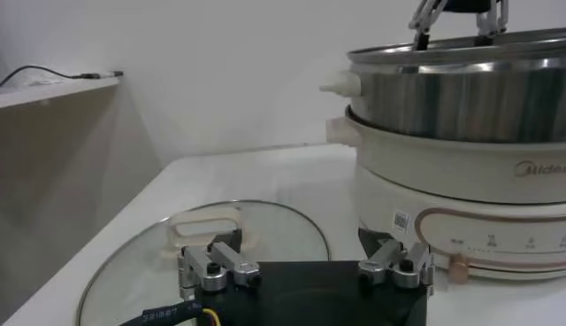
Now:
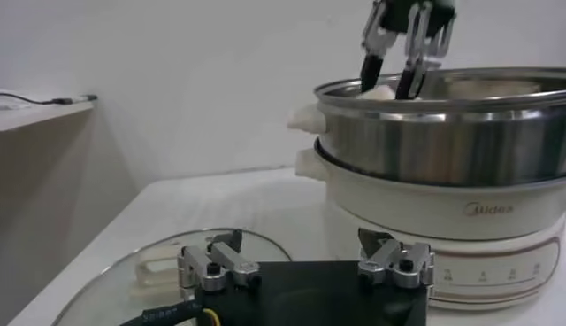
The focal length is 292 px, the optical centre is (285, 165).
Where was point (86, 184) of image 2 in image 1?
[112, 160]
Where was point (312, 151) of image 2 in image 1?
[343, 117]
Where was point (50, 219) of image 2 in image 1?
[80, 194]
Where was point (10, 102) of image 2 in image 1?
[41, 77]
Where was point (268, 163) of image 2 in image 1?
[291, 141]
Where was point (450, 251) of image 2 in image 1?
[495, 215]
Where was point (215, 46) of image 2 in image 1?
[239, 19]
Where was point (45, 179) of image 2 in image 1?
[74, 155]
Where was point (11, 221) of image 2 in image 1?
[45, 195]
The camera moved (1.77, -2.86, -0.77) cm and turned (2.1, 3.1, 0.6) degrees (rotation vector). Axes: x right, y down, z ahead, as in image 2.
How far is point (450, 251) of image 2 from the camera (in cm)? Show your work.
In image 1: (495, 215)
Lens distortion: small
With the camera's turn undone = (495, 215) rotated by (-2.1, -3.1, -0.6) degrees = (474, 222)
Shift in y = 222 - 251 = -29 px
Pixels from centre = 222 - 165 = 57 px
Depth = (focal length * move down - pixels from centre * move ahead) / shift = (292 * (-2.86) - 57 * (-0.77)) / (-29) = (-835.12 - (-43.89)) / (-29) = -791.23 / (-29) = 27.3 cm
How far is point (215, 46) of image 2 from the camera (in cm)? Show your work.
In image 1: (239, 19)
Lens distortion: small
With the camera's turn undone = (239, 19) rotated by (-2.1, -3.1, -0.6) degrees = (222, 31)
Shift in y = 31 - 46 = -15 px
Pixels from centre = 31 - 165 = -134 px
Depth = (focal length * move down - pixels from centre * move ahead) / shift = (292 * (-2.86) - (-134) * (-0.77)) / (-15) = (-835.12 - 103.18) / (-15) = -938.3 / (-15) = 62.6 cm
